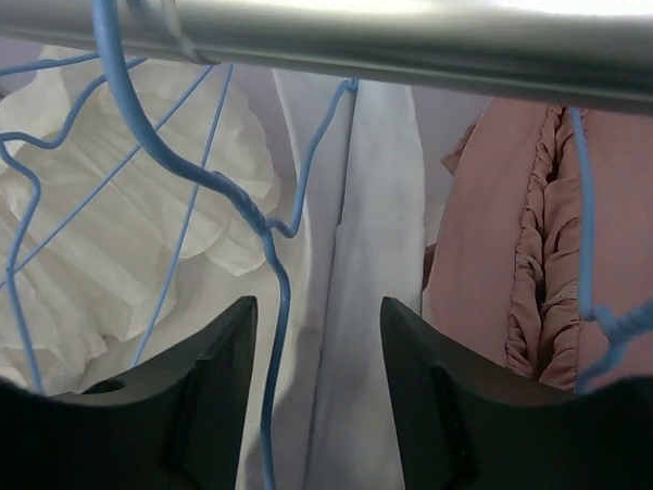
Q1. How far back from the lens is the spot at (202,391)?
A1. About 8.1 centimetres

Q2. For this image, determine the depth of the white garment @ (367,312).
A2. About 18.3 centimetres

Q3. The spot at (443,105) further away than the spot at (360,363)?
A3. Yes

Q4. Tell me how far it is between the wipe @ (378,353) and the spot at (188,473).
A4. Not visible

